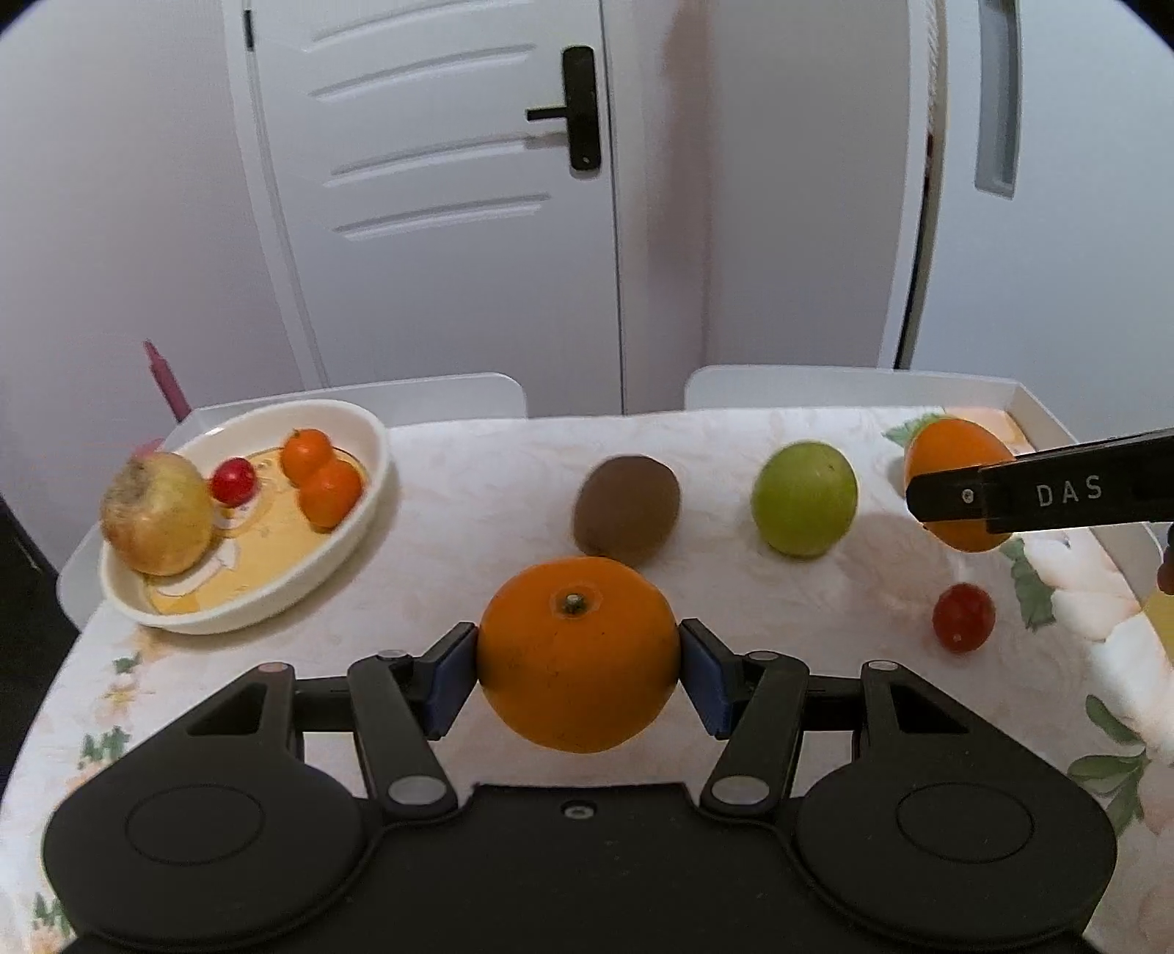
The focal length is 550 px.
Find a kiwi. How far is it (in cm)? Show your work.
Position in the image: (626, 507)
Edges: (578, 492), (676, 525)
Size in pixels = √((676 - 578)² + (525 - 492)²) = 103 px
Physical size ≈ 4.8 cm
Distance from the camera = focal length · physical size / size in pixels = 550 · 4.8 / 103 = 25.6 cm
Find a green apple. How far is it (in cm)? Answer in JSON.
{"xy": [803, 500], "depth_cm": 23.3}
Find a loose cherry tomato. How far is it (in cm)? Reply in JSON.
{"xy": [964, 617], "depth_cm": 19.2}
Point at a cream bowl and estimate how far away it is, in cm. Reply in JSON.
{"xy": [371, 448], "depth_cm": 31.3}
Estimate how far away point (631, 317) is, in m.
1.188
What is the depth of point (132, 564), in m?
0.228
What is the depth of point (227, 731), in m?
0.075
